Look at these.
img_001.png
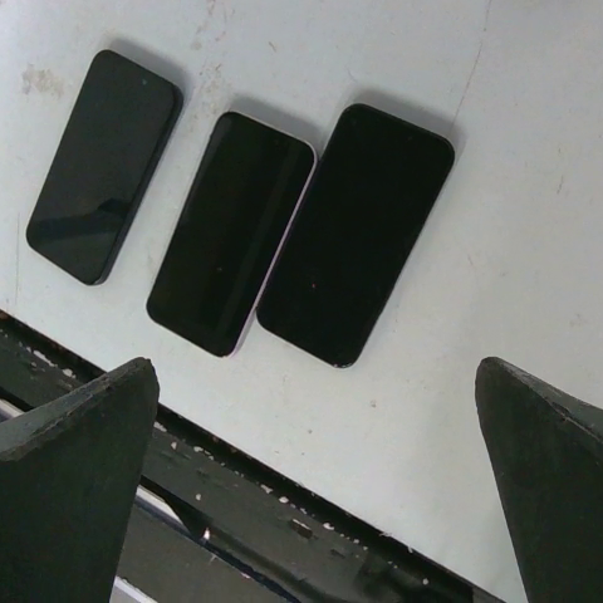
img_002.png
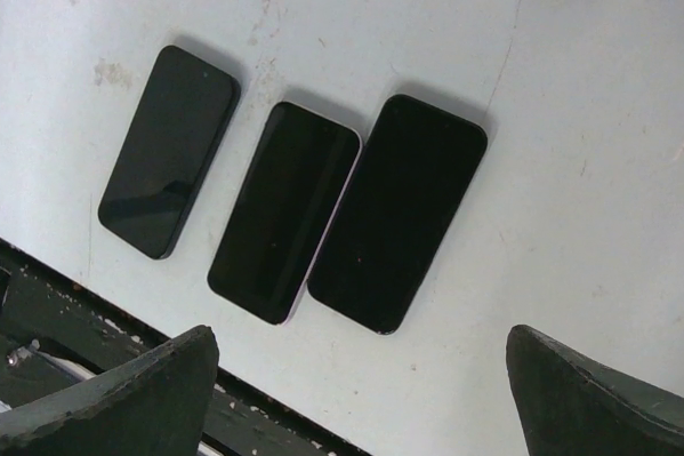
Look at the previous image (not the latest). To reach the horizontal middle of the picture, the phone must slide right.
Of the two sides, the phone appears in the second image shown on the left.
